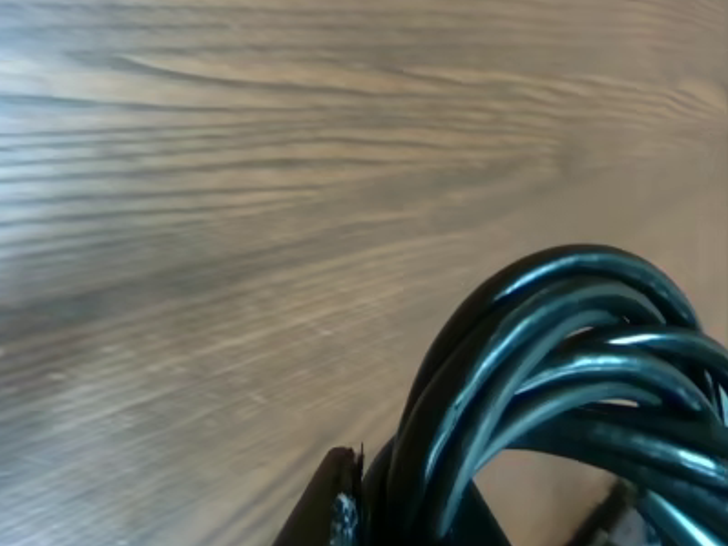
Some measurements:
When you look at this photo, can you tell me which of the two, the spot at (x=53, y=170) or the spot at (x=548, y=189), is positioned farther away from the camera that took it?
The spot at (x=548, y=189).
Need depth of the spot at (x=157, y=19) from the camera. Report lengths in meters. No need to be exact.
0.21m.
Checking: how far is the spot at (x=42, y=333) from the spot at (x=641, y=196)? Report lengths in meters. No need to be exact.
0.52m.
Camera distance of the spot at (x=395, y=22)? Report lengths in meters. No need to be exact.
0.29m.
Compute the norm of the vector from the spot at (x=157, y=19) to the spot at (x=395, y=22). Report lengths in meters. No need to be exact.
0.13m.
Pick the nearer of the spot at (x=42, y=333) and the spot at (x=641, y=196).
The spot at (x=42, y=333).
